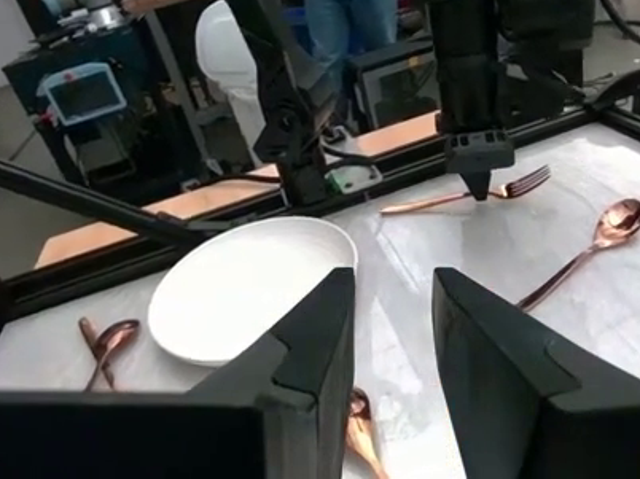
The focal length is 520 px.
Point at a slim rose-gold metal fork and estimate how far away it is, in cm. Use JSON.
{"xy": [519, 186], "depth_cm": 54.4}
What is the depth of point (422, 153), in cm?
63.8
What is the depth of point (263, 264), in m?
0.517
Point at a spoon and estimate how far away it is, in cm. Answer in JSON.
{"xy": [621, 221], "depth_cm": 44.2}
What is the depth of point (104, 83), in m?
2.257
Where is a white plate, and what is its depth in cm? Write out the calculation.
Location: (236, 285)
Edges: (159, 344), (324, 221)
Span in the image = √((324 - 159)² + (344 - 221)²) = 206 px
Physical span ≈ 19.2 cm
Depth = focal length · physical span / span in the image = 520 · 19.2 / 206 = 48.5 cm
